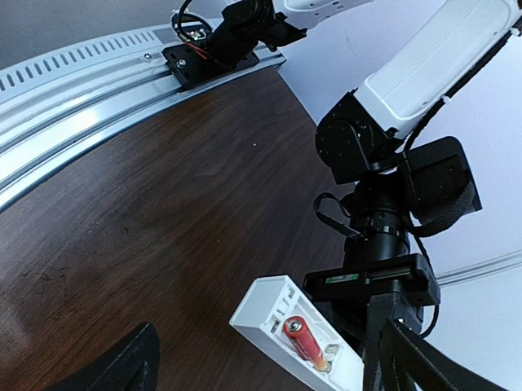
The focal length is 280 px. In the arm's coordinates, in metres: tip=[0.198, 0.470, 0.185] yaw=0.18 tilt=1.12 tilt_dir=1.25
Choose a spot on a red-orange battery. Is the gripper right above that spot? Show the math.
Red-orange battery: at (296, 329)
Going straight down, the gripper lands at: (130, 327)
Error right in the picture ≈ 0.016 m
Error up in the picture ≈ 0.004 m
Picture right, in the arm's axes = (cos(yaw), sin(yaw)) = (cos(0.18), sin(0.18)) = (0.984, 0.179)
Picture up, in the arm's axes = (-sin(yaw), cos(yaw)) = (-0.179, 0.984)
Move = error right * picture right + error up * picture up = 0.016 * (0.984, 0.179) + 0.004 * (-0.179, 0.984) = (0.015, 0.007) m
Target = tip + move = (0.198, 0.470) + (0.015, 0.007) = (0.213, 0.477) m
Length of the move = sqrt(0.015^2 + 0.007^2) = 0.017 m
Lined up (within 0.02 m)? 0.017 < 0.02, so yes
